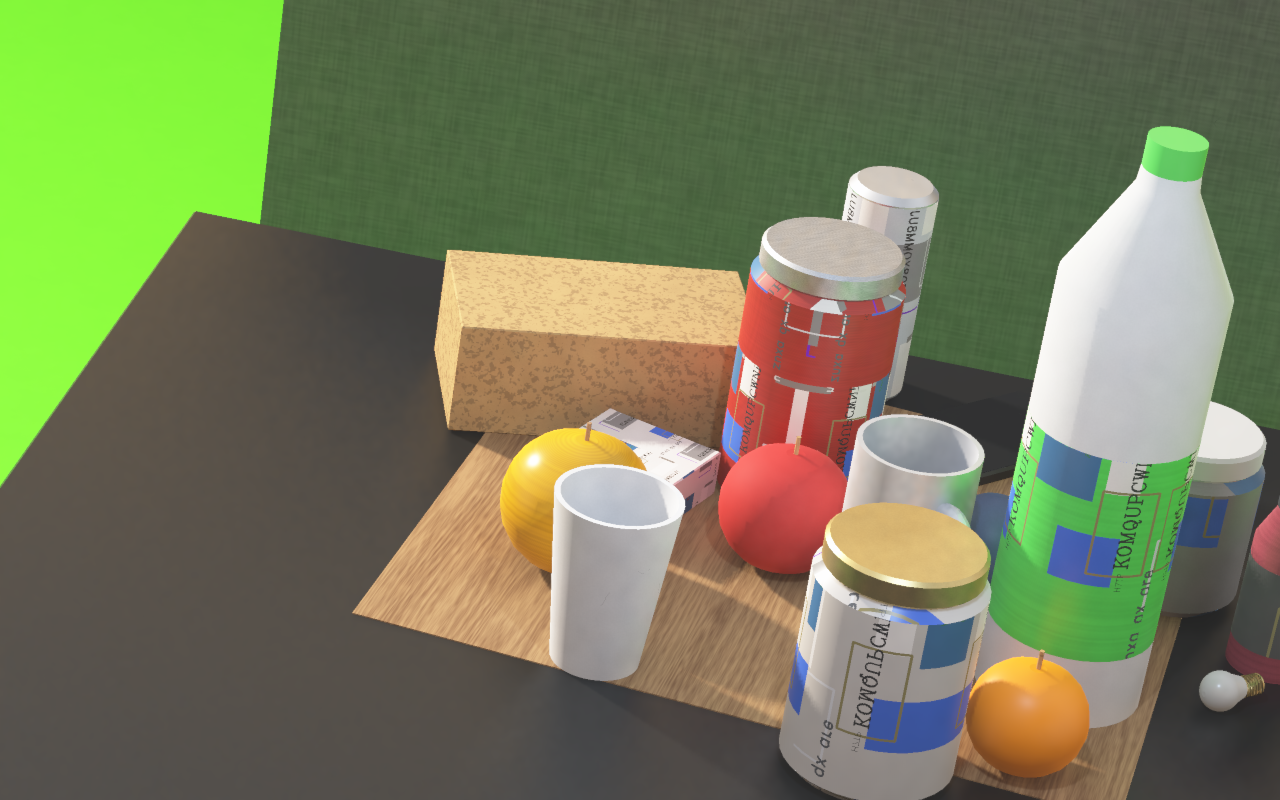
**Question:** I need the width of the cup at (608, 566). [m] Just the number.
**Answer:** 0.06

**Question:** What distance separates the cup at (608, 566) from the jar at (814, 339) in m? Just the number.
**Answer:** 0.22

**Question:** How far does the cup at (608, 566) extend at its longest in m? Just the number.
**Answer:** 0.11

**Question:** For this image, determine the depth of the bulb. [m] Just the number.
**Answer:** 1.95

